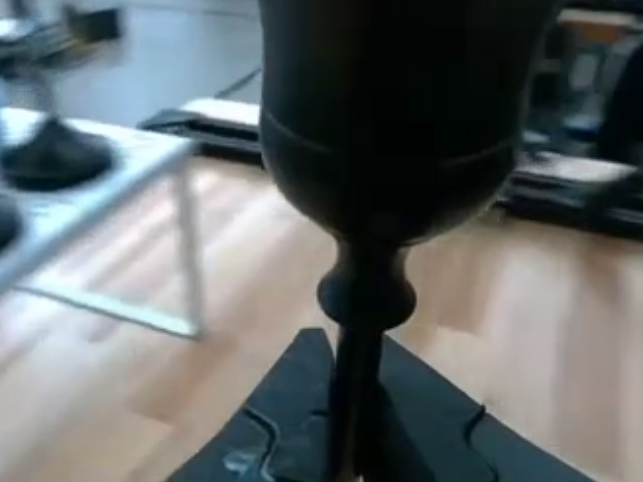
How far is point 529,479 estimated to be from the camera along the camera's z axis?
6.0 cm

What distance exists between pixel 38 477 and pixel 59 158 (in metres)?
0.197

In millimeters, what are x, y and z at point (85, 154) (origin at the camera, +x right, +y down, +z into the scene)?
(-146, -53, 385)

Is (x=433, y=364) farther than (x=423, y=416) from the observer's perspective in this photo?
Yes

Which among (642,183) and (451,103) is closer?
(451,103)

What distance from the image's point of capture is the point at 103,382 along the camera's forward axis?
1.533 ft

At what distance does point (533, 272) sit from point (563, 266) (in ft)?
0.121

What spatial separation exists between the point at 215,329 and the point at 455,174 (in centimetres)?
48.5

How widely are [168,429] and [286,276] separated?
0.732 feet

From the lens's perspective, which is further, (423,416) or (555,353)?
(555,353)

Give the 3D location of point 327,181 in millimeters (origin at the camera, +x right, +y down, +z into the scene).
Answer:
(1, -7, 72)

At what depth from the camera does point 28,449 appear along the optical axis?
1.307ft

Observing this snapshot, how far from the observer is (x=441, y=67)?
0.207 feet

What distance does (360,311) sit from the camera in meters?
0.083

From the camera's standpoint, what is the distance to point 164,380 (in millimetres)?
475

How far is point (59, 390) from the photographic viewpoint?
0.454m

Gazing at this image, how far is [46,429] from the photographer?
41.6 centimetres

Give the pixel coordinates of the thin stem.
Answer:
(350, 433)
